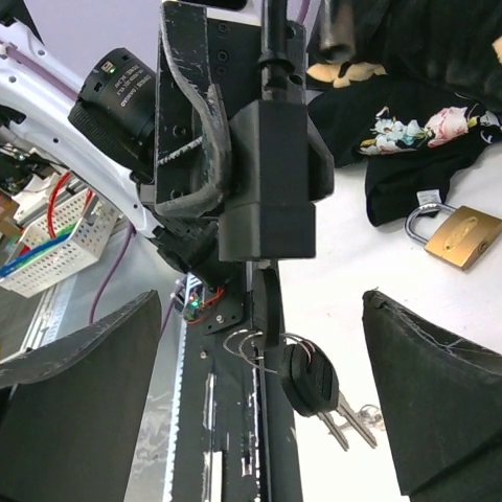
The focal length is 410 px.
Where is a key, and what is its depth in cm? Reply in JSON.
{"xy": [310, 379], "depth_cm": 14.4}
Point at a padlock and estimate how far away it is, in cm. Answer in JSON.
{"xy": [468, 232], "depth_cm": 42.4}
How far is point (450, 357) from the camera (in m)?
0.09
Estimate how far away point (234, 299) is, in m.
0.57
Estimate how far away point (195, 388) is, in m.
0.52
